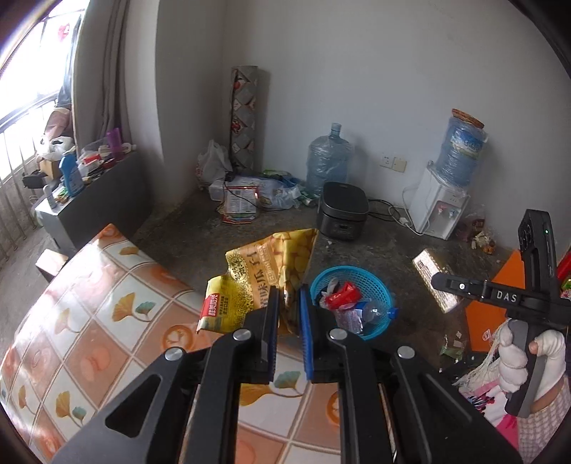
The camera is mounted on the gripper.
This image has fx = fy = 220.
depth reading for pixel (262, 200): 47.7 inches
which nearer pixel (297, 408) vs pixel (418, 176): pixel (297, 408)
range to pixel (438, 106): 35.7 inches
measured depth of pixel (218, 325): 5.1 inches
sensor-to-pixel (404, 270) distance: 38.5 inches
